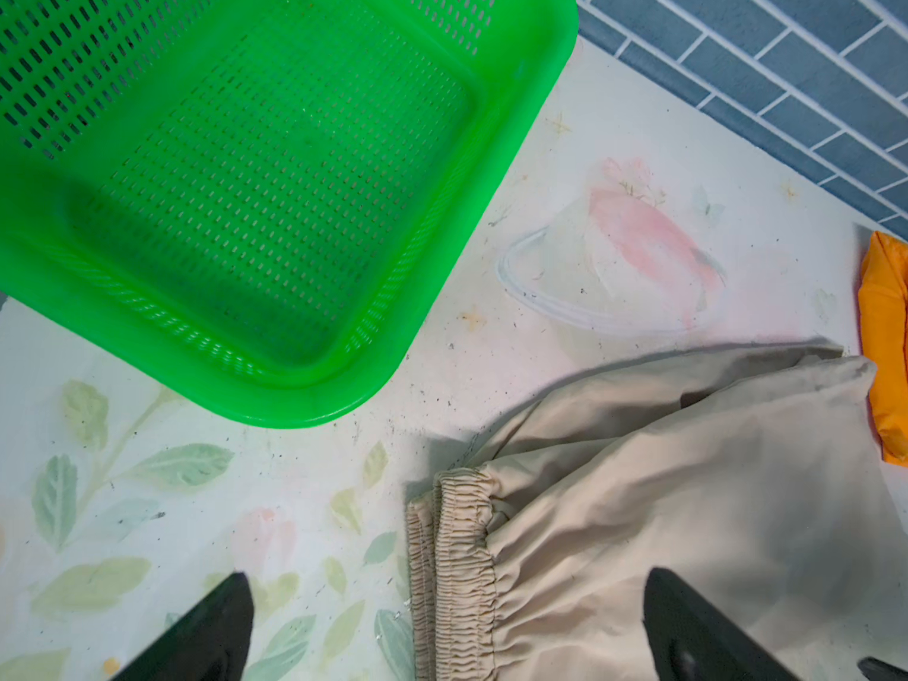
> The green perforated basket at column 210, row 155 on the left side of the tool?
yes
> How far off is the beige cloth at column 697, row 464 from the hand's fingertips?
approximately 32.2 cm
> what is distance of the green perforated basket to the camera
approximately 29.2 cm
